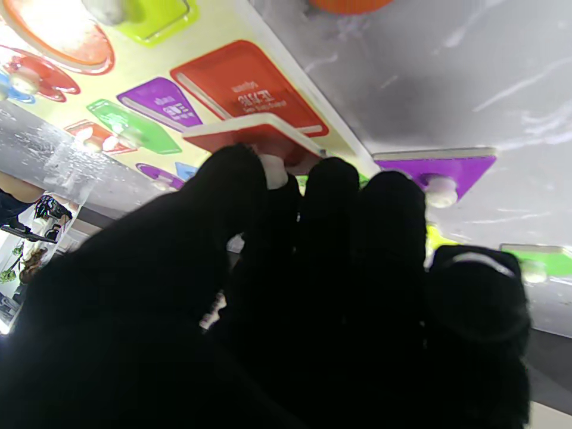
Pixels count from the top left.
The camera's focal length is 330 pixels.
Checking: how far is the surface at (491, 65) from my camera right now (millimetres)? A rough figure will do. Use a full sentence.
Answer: The estimated depth of the surface at (491, 65) from the camera is 84 millimetres.
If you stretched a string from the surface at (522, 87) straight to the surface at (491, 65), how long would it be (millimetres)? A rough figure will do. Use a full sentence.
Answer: The direct distance between the surface at (522, 87) and the surface at (491, 65) works out to 11 millimetres.
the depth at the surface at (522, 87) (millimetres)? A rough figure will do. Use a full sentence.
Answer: The camera sees the surface at (522, 87) at a depth of 86 millimetres.
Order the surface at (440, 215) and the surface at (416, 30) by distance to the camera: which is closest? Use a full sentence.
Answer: Between the surface at (440, 215) and the surface at (416, 30), the one that comes first in depth is the surface at (416, 30).
